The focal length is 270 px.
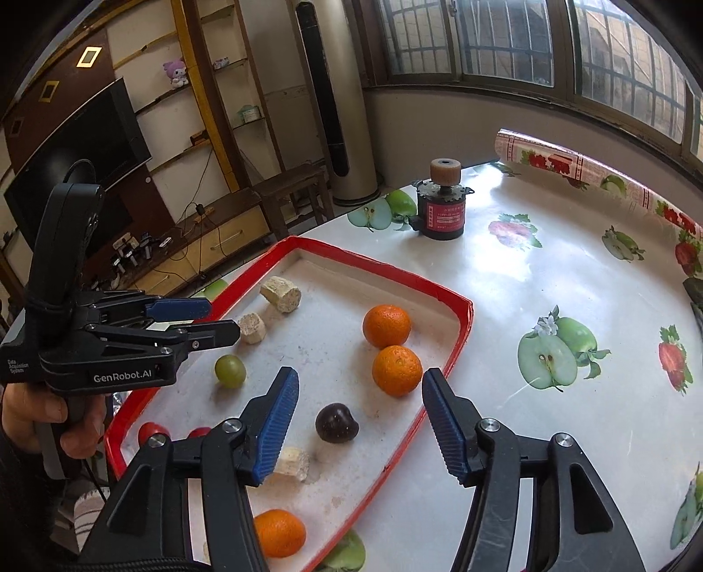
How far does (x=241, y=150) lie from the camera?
1559mm

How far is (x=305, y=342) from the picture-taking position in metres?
0.23

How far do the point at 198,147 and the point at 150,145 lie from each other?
374mm

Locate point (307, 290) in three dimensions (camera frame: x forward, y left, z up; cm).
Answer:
(26.5, 5.1, 1.2)

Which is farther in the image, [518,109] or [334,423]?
[518,109]

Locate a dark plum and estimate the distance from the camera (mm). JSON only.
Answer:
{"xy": [336, 423], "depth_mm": 157}

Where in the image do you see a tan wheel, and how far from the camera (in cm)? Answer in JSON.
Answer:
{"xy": [445, 173], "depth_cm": 24.7}

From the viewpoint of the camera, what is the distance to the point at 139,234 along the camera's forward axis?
1.47 meters

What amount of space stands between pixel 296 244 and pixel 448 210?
0.17 m

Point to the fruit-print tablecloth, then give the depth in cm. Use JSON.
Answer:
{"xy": [549, 352], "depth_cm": 18.4}

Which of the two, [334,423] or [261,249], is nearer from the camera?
[334,423]

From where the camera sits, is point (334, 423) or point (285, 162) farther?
point (285, 162)

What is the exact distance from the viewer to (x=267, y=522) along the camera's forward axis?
110mm

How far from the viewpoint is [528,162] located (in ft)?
1.09

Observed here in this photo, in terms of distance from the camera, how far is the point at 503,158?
0.37 m

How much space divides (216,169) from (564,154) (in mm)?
2019

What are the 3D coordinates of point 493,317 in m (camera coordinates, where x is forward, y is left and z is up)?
(0.220, -0.120, -0.013)

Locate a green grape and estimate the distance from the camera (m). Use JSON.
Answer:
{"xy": [230, 371], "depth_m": 0.191}

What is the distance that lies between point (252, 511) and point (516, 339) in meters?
0.24

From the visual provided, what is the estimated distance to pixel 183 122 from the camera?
48.48 inches

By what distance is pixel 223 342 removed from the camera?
16.9 cm

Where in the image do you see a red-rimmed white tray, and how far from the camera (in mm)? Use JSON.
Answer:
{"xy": [462, 317], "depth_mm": 206}
